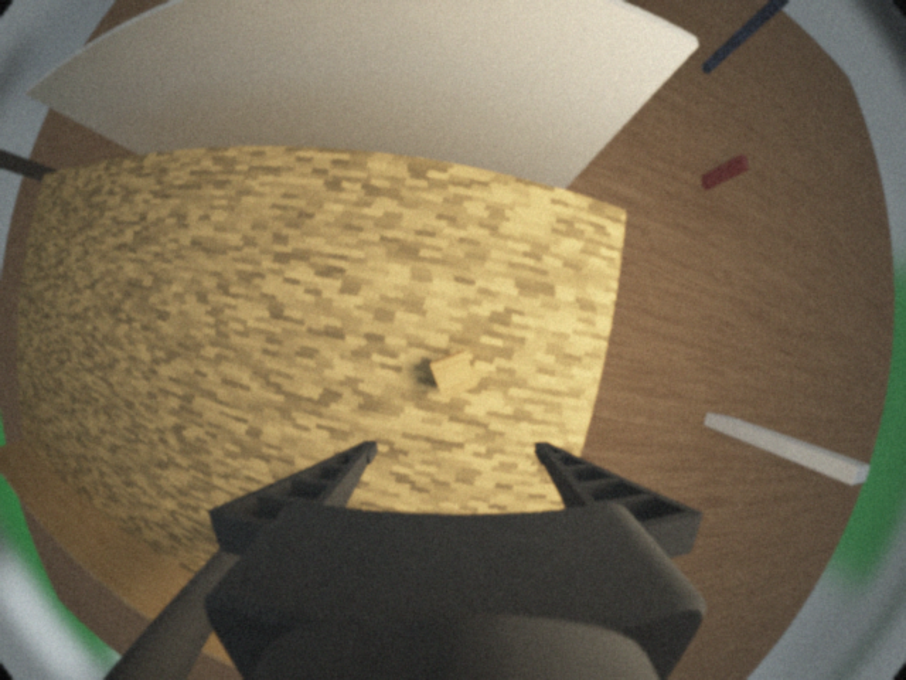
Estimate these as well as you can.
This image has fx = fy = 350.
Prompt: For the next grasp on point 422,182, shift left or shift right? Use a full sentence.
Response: Aligning the TCP with point 422,182 requires a shift to the left.

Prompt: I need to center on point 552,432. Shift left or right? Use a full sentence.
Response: To line up with point 552,432, the gripper must shift right.

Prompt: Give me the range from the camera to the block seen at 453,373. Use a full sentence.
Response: The distance between the lens and the block seen at 453,373 is 17.2 inches.

